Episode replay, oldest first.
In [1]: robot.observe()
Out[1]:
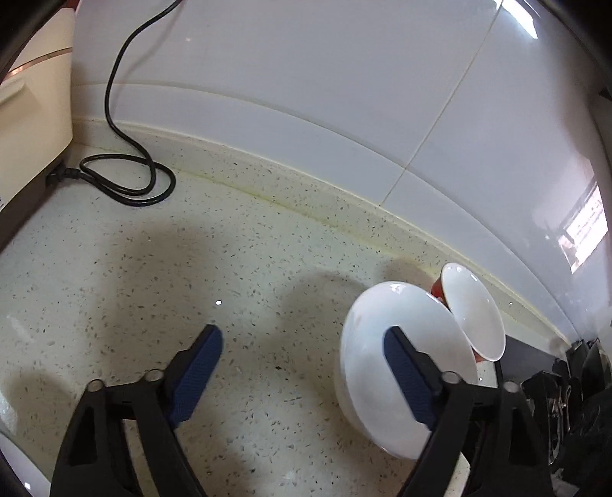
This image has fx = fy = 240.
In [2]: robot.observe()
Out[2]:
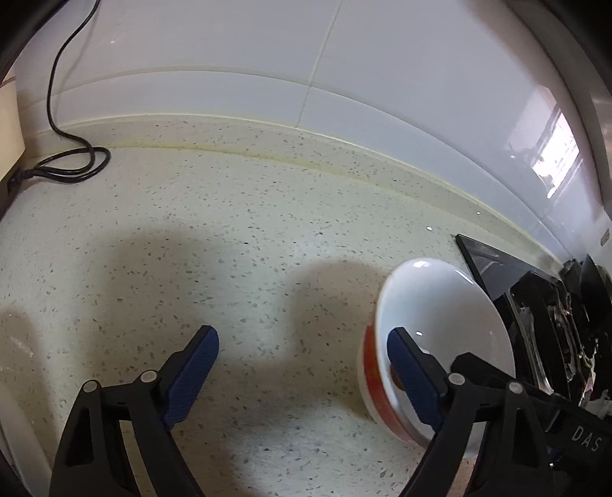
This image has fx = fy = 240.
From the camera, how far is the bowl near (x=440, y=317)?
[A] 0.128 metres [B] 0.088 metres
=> [A] 0.128 metres
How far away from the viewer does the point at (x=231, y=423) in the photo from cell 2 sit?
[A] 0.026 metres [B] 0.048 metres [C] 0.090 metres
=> [C] 0.090 metres
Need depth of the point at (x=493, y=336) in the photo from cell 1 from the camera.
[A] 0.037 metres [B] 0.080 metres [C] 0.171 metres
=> [C] 0.171 metres
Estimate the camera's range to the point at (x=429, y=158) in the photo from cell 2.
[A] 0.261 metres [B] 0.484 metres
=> [A] 0.261 metres
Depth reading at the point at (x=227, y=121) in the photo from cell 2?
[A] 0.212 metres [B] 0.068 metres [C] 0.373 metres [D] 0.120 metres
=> [A] 0.212 metres
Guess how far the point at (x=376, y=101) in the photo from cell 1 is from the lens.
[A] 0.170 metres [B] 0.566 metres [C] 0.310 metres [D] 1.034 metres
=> [A] 0.170 metres
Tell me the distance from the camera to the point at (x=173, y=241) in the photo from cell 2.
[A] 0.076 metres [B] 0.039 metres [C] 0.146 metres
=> [C] 0.146 metres
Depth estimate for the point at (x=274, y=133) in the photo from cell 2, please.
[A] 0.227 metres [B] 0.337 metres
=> [A] 0.227 metres
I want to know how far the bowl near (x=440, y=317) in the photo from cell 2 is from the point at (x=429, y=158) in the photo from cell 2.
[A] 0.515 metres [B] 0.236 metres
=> [B] 0.236 metres
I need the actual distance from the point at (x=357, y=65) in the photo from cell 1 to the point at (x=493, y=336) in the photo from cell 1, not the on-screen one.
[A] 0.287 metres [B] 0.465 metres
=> [A] 0.287 metres
